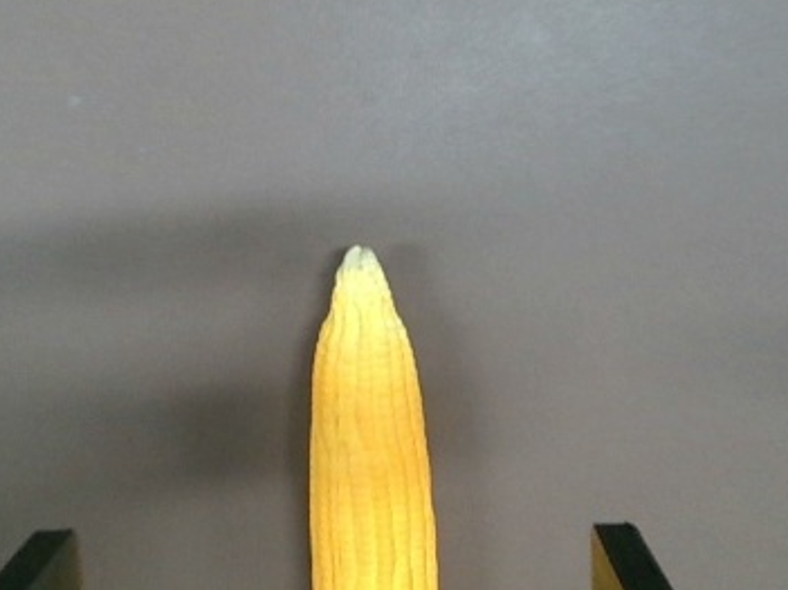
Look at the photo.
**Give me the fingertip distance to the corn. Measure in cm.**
16.3 centimetres

